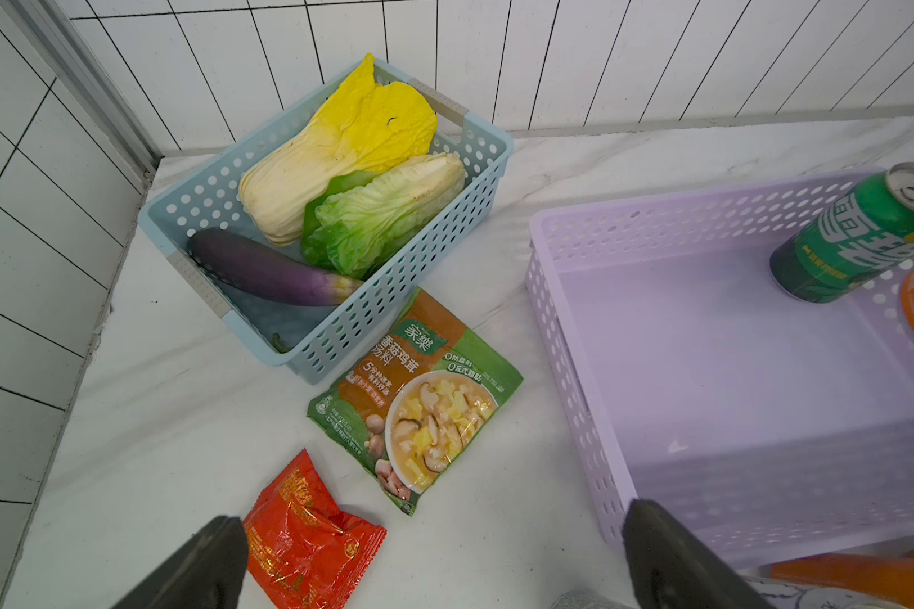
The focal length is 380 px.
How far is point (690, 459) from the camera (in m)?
0.309
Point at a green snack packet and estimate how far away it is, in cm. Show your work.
Location: (411, 404)
Edges: (358, 461), (473, 331)
Size in pixels = sqrt((473 - 358)^2 + (461 - 331)^2) = 174 px
Real size ≈ 14.3 cm
Depth = focal length * real size / size in pixels = 380 * 14.3 / 174 = 31.2 cm
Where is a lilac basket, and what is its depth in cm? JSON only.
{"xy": [748, 404], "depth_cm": 32.7}
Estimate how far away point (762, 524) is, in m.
0.289
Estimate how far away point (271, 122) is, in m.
0.379
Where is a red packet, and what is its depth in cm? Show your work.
Location: (313, 547)
Edges: (257, 500), (351, 593)
Size in pixels = sqrt((351 - 257)^2 + (593 - 500)^2) = 132 px
Real size ≈ 9.2 cm
Depth = focal length * real size / size in pixels = 380 * 9.2 / 132 = 26.5 cm
